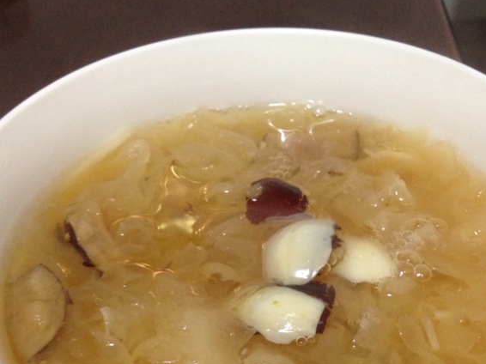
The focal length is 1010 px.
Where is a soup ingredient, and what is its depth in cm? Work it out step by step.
Location: (35, 310)
Opposite edges: (27, 360), (43, 265)
Span in the image = √((43 − 27)² + (360 − 265)²) = 96 px
Real span ≈ 2.1 cm
Distance = focal length × real span ÷ span in the image = 1010 × 2.1 ÷ 96 = 22.1 cm
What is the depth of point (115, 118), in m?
0.263
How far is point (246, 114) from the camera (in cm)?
27.8
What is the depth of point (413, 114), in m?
0.267
